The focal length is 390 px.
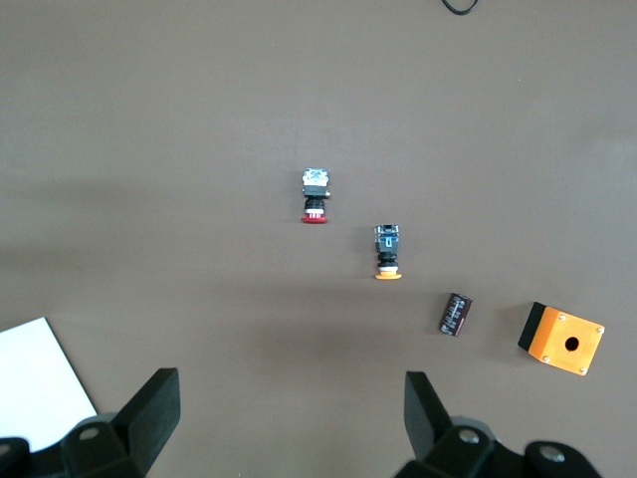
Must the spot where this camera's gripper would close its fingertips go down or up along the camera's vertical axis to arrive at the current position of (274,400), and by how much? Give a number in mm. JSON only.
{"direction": "down", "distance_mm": 198}

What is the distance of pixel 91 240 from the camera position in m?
0.592

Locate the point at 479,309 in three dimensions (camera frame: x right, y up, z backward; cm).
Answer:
(24.9, -10.8, -60.5)

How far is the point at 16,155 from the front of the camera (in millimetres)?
580

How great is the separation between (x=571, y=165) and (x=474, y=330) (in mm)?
294

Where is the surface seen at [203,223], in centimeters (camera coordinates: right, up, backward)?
(-18.0, 2.6, -59.1)

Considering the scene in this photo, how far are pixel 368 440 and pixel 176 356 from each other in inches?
13.35

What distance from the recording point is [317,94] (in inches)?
22.60

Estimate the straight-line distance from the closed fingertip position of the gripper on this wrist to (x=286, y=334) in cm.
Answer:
45.4

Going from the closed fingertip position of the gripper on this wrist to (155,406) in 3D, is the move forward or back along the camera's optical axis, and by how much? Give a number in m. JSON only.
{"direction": "back", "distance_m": 0.036}

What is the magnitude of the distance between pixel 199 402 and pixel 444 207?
49.6cm

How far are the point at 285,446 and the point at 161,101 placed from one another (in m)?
0.576

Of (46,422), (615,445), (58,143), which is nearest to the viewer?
(46,422)

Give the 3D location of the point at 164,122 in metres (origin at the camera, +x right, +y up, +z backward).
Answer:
(-0.235, 0.177, -0.576)

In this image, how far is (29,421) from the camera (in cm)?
50.0

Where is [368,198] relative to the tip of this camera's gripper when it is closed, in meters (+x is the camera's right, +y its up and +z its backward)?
(0.084, 0.124, -0.425)

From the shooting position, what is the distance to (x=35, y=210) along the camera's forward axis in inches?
23.12

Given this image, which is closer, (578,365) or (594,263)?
(578,365)

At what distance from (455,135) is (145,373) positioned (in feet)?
2.003

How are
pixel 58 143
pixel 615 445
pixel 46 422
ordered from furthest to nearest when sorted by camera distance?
pixel 615 445
pixel 58 143
pixel 46 422

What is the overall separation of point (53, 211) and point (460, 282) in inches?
25.19

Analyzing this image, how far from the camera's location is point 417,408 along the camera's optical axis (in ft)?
0.421

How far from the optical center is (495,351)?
0.611m

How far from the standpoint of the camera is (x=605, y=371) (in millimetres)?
616

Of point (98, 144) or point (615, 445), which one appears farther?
point (615, 445)

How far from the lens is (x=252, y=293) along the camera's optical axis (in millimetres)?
601
